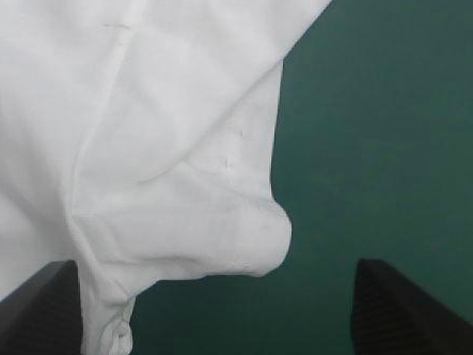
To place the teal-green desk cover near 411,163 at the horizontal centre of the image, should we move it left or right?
left

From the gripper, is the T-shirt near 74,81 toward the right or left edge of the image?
left

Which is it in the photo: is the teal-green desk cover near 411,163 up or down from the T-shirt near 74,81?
down

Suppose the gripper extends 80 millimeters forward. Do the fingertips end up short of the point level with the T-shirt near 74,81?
yes

